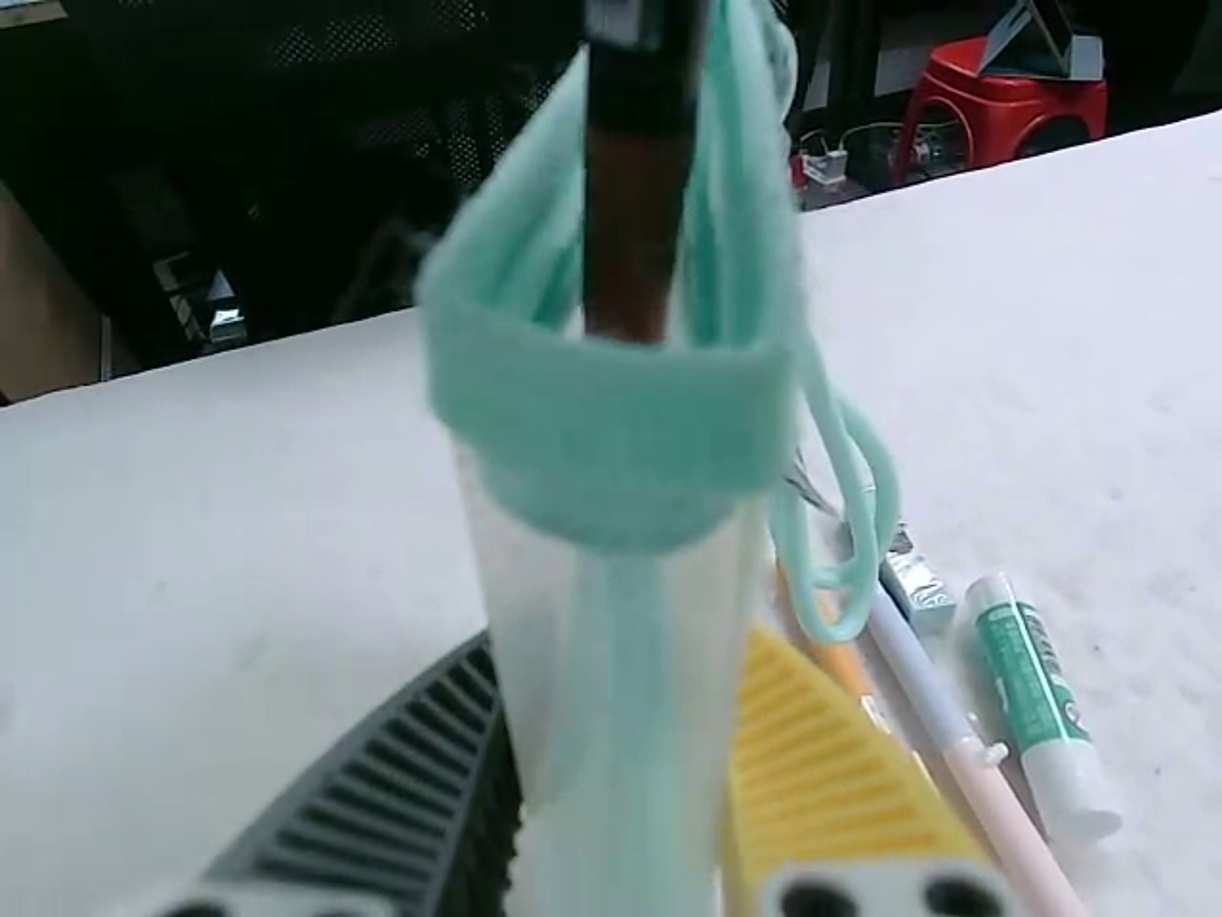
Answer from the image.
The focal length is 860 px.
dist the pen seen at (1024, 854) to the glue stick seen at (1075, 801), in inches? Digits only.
0.8
